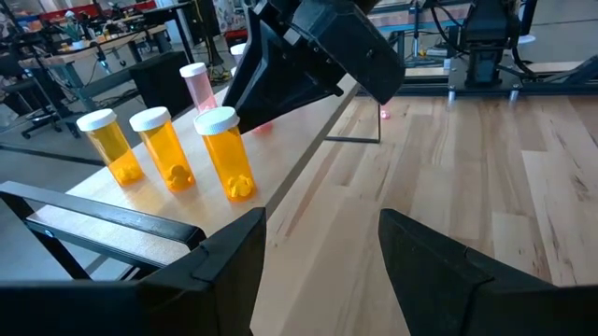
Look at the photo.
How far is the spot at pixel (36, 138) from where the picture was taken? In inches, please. Roughly 130.2 inches
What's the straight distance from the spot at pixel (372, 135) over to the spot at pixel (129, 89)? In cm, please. Roughly 374.7 centimeters
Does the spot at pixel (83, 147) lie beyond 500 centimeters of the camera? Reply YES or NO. NO
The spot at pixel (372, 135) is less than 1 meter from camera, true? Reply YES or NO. YES
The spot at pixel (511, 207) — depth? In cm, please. Roughly 35.8 centimeters
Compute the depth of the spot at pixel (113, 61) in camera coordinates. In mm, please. Roughly 3355 millimeters
